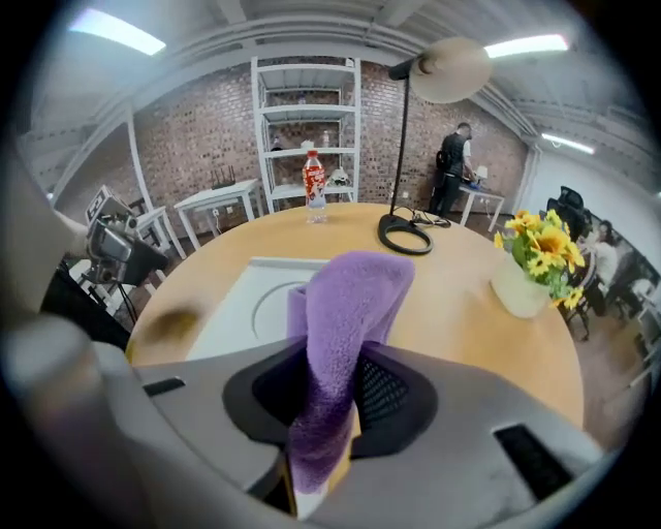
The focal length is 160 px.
<question>How far away does pixel (209, 137) sit from the point where this was shot?
A: 0.69 metres
B: 0.32 metres
C: 1.46 metres</question>
<answer>C</answer>
<question>How far do you reckon pixel (328, 165) is from pixel (435, 150)?
A: 1.89 metres
B: 3.89 metres</question>
<answer>A</answer>
<question>Give me the depth of pixel (328, 165).
A: 1.09 metres
B: 2.03 metres</question>
<answer>B</answer>
<question>Find the depth of pixel (412, 133).
A: 3.50 metres
B: 1.89 metres</question>
<answer>B</answer>
<question>If I drew a straight line from pixel (340, 180) to pixel (209, 137), how long would it be?
A: 3.85 metres
B: 1.94 metres</question>
<answer>B</answer>
<question>0.14 metres — is pixel (194, 330) closer than that to the camera?
A: No
B: Yes</question>
<answer>A</answer>
<question>Of pixel (340, 180) and pixel (435, 150), which is a longer way from the camera?
A: pixel (340, 180)
B: pixel (435, 150)</question>
<answer>B</answer>
<question>Estimate how far from the lens pixel (467, 347) is.
A: 0.16 metres
B: 0.26 metres
C: 0.42 metres</question>
<answer>A</answer>
